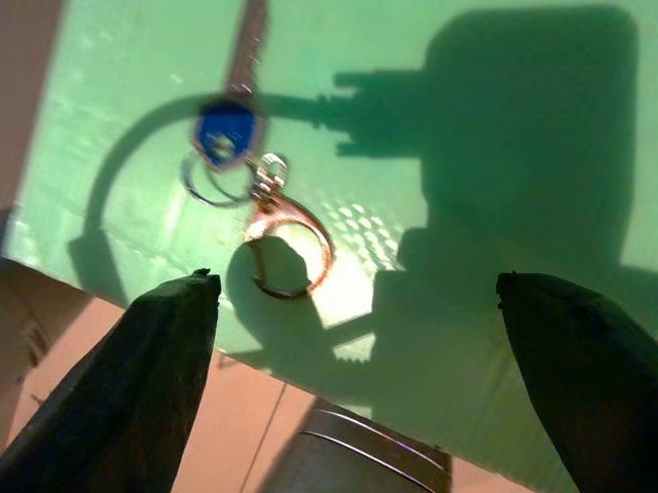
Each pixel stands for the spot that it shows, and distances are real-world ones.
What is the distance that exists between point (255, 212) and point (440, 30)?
7.1 centimetres

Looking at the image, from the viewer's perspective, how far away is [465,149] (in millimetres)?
109

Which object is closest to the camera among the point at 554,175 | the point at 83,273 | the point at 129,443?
the point at 129,443

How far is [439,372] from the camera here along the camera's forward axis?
4.46 inches

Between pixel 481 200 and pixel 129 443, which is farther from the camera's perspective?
pixel 481 200

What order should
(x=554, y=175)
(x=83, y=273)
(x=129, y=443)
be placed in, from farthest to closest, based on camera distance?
(x=83, y=273), (x=554, y=175), (x=129, y=443)

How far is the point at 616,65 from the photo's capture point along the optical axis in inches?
3.91

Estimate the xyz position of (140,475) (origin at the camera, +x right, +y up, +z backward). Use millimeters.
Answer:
(-31, -37, -66)

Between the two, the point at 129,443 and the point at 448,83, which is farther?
the point at 448,83

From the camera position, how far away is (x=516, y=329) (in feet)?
0.301

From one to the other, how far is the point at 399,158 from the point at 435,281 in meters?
0.035

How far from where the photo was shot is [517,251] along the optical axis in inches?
4.25

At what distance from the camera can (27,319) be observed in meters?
0.229

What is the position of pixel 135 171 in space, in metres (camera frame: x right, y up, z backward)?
(-0.062, 0.023, -0.131)

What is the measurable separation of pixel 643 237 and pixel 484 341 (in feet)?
0.152

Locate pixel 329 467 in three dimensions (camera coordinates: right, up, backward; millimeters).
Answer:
(-1, -108, -199)

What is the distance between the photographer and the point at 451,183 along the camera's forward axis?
0.110 metres

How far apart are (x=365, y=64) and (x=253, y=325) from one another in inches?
3.24

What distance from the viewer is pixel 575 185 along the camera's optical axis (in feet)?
0.339

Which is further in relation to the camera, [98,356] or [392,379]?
[392,379]

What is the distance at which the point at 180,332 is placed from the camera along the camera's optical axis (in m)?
0.074

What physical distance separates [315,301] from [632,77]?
9.9 centimetres

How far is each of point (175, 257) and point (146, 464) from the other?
7.4 cm
